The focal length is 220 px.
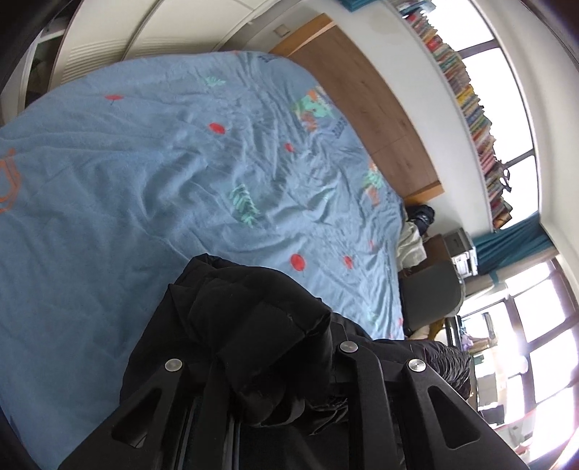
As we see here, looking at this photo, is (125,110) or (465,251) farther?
(465,251)

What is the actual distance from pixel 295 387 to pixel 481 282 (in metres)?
2.43

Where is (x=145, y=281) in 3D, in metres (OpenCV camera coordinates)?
(-0.179, 0.042, 0.223)

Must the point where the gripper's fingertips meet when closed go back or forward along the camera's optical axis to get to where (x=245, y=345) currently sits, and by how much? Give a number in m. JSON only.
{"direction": "back", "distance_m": 0.059}

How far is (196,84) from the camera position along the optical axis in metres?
0.43

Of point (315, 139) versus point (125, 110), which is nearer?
point (125, 110)

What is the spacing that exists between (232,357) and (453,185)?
6.409ft

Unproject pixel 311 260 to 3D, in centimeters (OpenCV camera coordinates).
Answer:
(4.1, 3.2, 51.3)

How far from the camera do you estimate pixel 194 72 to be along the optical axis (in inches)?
17.19

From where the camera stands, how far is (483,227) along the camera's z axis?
1578mm

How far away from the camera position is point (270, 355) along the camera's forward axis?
69 millimetres

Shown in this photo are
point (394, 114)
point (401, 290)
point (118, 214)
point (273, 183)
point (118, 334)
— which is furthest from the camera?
point (401, 290)

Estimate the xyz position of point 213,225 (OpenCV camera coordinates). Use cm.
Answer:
(-12.6, -3.4, 33.4)

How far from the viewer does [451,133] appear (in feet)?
3.79

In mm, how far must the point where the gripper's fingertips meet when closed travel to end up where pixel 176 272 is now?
200

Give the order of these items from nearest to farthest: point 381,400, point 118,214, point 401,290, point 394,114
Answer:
point 381,400, point 118,214, point 394,114, point 401,290

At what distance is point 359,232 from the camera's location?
0.85 meters

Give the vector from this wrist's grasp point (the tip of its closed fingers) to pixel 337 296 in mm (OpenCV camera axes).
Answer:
(112, 92, 419)

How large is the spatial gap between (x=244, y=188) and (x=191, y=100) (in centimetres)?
26.4

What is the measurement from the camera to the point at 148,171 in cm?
26.7

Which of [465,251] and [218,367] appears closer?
[218,367]

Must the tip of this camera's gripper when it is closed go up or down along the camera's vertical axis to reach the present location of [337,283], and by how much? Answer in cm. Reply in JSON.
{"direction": "down", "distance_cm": 6.2}

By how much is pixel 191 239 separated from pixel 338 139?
40.02 inches

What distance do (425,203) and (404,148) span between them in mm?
514

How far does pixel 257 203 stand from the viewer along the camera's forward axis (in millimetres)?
438

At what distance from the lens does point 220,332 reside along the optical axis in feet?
0.25

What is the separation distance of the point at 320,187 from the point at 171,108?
0.52 metres
